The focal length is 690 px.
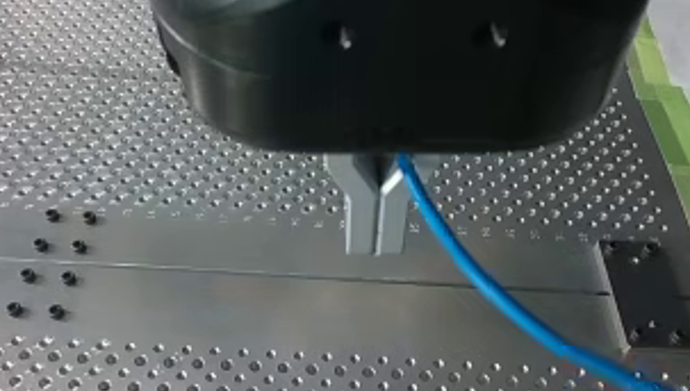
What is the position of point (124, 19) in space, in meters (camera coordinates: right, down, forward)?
(-0.240, -0.192, 0.749)

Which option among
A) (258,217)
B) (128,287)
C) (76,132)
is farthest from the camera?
(76,132)

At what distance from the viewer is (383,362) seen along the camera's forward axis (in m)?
0.495

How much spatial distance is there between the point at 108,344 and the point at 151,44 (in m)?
0.356

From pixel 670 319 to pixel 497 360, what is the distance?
0.142 m

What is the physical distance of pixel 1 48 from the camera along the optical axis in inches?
27.64

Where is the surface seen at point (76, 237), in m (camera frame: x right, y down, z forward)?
(-0.215, 0.034, 0.547)

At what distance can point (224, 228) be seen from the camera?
564 millimetres

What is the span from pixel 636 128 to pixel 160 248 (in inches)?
18.15

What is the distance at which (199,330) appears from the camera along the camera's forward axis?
49.8 centimetres

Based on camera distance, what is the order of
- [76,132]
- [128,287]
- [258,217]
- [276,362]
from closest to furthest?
[276,362] < [128,287] < [258,217] < [76,132]

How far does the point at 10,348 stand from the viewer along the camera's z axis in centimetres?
47.8

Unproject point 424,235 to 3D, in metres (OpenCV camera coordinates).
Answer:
(0.066, 0.033, 0.573)

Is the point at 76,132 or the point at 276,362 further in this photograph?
the point at 76,132

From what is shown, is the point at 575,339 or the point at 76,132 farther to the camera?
the point at 76,132

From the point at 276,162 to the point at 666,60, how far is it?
0.446 meters

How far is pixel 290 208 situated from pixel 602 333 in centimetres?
26.2

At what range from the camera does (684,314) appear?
0.536 m

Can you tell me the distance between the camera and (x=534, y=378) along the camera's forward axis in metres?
0.491

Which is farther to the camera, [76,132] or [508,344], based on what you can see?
[76,132]

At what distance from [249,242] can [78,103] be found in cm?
23.8

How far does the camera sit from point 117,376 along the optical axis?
471 millimetres

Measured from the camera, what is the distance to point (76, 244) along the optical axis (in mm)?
541
